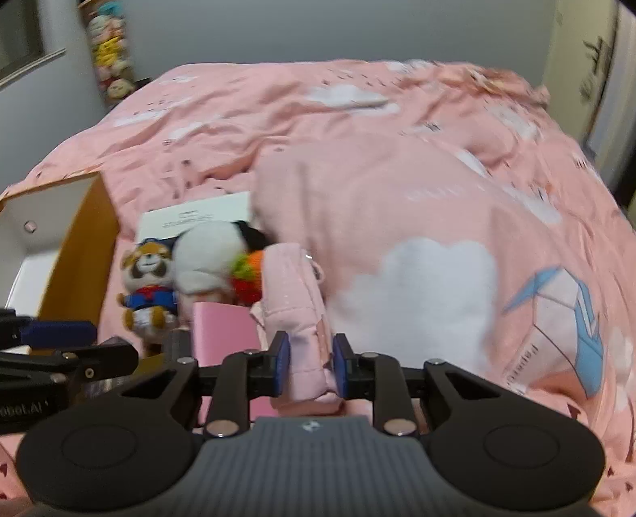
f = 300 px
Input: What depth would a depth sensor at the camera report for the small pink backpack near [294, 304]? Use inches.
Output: Roughly 5.8 inches
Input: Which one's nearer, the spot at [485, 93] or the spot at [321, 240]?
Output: The spot at [321, 240]
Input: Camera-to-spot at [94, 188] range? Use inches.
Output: Roughly 11.9 inches
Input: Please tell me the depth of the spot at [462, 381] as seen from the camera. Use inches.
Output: Roughly 3.0 inches
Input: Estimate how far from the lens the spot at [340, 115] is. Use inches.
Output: Roughly 23.3 inches
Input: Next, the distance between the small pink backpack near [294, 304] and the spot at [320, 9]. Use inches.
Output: Roughly 80.6 inches
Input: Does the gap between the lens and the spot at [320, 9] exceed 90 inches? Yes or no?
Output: No
